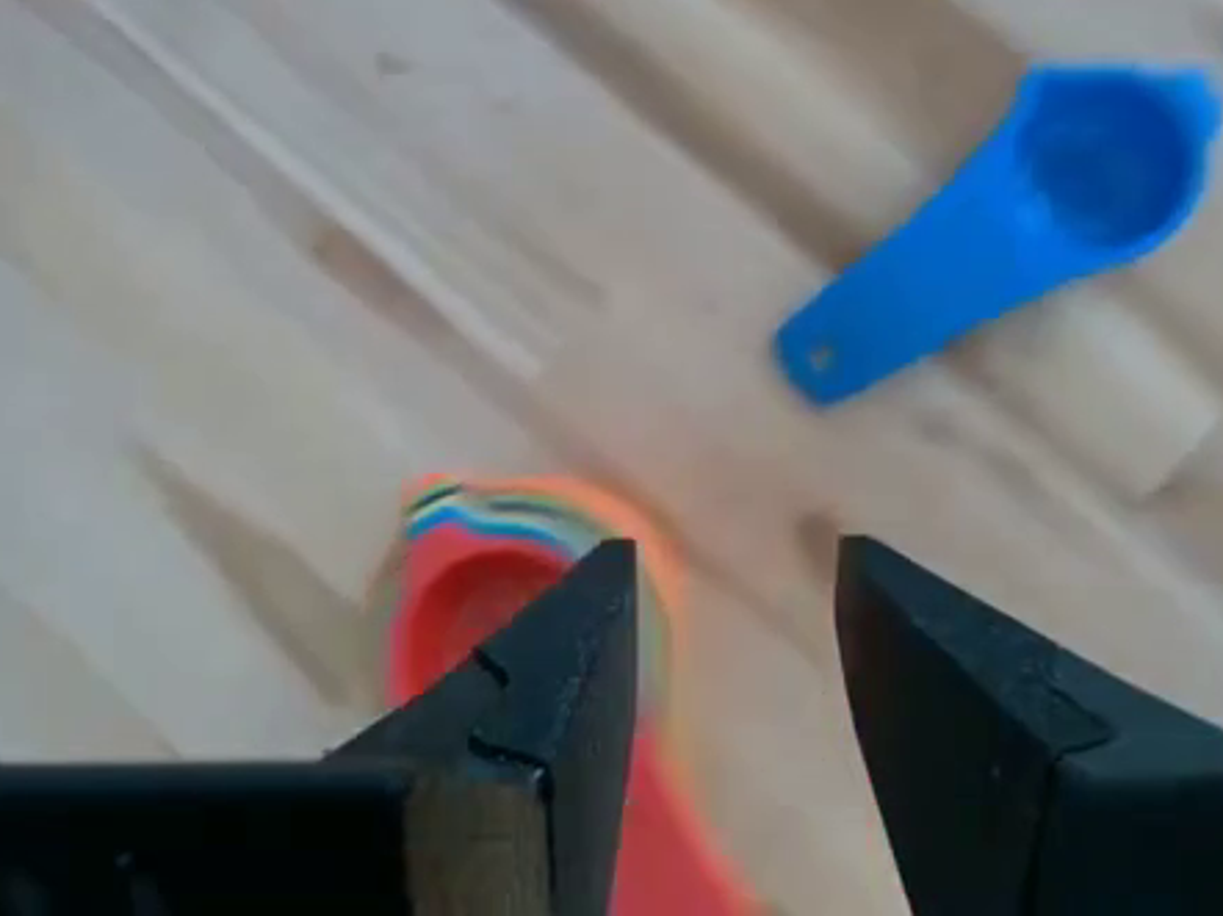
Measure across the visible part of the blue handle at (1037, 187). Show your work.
Physical size: about 11.7 cm
Opposite edges: (818, 294), (1216, 100)
Size in the image = sqrt((1216 - 818)^2 + (294 - 100)^2) = 443 px
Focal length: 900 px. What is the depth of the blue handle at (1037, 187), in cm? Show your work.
Depth = focal length * physical size / size in the image = 900 * 11.7 / 443 = 23.8 cm
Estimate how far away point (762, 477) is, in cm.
28.1
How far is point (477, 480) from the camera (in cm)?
29.2
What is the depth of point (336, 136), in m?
0.295
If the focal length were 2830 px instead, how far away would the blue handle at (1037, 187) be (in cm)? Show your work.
Depth = focal length * physical size / size in the image = 2830 * 11.7 / 443 = 74.7 cm
